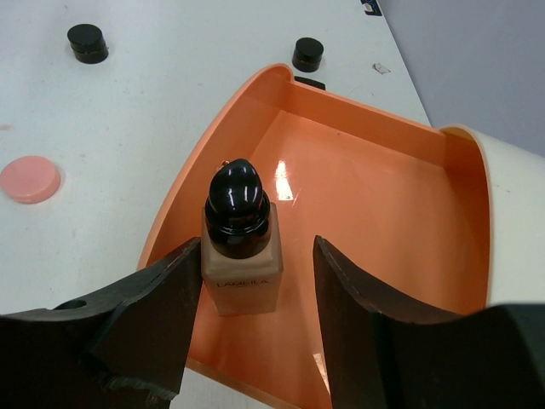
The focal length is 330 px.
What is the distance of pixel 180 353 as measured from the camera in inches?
4.46

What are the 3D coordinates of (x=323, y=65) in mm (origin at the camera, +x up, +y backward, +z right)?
(239, -550, 84)

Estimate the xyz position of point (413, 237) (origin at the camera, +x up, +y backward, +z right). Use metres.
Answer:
(-0.017, -0.207, 0.088)

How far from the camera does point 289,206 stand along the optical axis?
217mm

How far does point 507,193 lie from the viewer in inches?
5.44

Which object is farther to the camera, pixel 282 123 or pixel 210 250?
pixel 282 123

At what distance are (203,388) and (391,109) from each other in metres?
0.463

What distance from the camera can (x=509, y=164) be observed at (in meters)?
0.152

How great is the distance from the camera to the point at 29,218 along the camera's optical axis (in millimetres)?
359

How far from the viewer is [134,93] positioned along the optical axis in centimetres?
46.4

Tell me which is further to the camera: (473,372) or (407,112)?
(407,112)

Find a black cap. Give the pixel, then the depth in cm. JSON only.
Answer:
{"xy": [241, 256], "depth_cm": 12.4}

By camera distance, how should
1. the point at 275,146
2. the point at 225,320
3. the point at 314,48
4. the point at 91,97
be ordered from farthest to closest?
the point at 314,48
the point at 91,97
the point at 275,146
the point at 225,320

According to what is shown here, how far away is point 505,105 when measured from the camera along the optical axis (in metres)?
0.390

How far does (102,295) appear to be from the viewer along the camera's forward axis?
0.275 feet

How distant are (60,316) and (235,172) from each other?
0.061 metres

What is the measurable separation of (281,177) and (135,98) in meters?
0.331

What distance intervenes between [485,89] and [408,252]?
0.338m
